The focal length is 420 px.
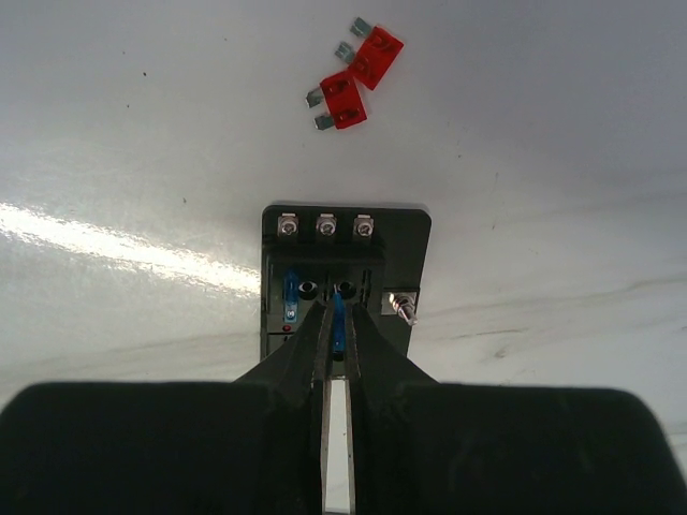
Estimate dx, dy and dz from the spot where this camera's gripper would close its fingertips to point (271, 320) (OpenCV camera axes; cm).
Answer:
(-2.5, 0.6, 2.0)

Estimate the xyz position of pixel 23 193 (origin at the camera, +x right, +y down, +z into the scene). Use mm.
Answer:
(-116, -24, 149)

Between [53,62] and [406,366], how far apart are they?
0.145 m

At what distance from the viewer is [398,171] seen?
0.172 metres

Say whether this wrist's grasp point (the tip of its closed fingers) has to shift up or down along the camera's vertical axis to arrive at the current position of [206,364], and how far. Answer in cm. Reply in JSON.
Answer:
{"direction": "down", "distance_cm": 3.0}

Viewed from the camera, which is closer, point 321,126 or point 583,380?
point 321,126

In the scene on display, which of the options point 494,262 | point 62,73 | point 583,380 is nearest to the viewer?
point 62,73

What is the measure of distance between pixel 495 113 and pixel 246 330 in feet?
0.463

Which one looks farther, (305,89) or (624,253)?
(624,253)

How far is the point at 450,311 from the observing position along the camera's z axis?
0.208 metres

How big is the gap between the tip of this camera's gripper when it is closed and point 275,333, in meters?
0.035

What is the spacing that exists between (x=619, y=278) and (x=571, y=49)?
0.122 meters

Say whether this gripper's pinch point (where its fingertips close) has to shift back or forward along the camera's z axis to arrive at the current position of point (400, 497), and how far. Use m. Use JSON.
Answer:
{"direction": "back", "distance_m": 0.113}

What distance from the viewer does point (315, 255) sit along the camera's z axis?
162 mm

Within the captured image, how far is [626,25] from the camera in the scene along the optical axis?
0.536 ft

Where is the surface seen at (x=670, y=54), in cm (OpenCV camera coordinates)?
(13.3, -8.5, 17.2)

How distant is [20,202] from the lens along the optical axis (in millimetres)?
150

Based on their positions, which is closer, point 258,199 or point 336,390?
point 336,390

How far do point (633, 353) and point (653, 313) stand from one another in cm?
2.8

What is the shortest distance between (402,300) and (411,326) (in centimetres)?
1.8

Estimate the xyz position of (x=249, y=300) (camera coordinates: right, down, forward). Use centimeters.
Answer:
(-4.2, 1.8, 18.5)

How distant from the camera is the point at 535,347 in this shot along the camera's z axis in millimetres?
230

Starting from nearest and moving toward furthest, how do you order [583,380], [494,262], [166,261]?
[166,261], [494,262], [583,380]

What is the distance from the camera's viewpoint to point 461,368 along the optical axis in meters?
0.226

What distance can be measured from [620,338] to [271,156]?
22.0 centimetres

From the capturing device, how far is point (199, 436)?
1.21 inches

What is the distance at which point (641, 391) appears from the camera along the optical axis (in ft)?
0.867
